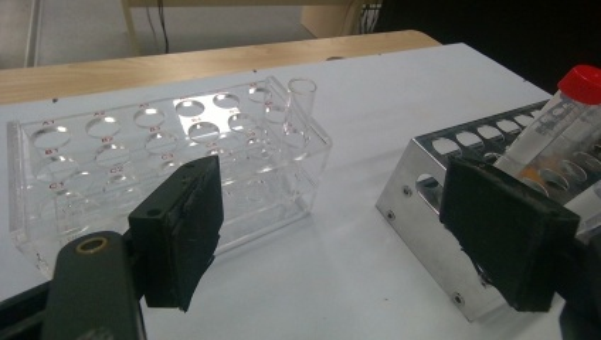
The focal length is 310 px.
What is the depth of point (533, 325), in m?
0.202
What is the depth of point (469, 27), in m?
1.070
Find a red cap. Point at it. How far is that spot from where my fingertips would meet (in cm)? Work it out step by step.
Where the fingertips would meet: at (326, 190), depth ≈ 11.4 cm
Red cap: at (579, 84), depth ≈ 15.5 cm
Forward = object depth - fingertip depth = 15.5 - 11.4 = 4.1 cm
Right of the fingertips ≈ 13.2 cm
Down from the fingertips ≈ -5.1 cm
Straight-line distance = √(forward² + right² + down²) = √(4.1² + 13.2² + (-5.1)²) = 14.7 cm
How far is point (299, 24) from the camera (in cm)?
227.2
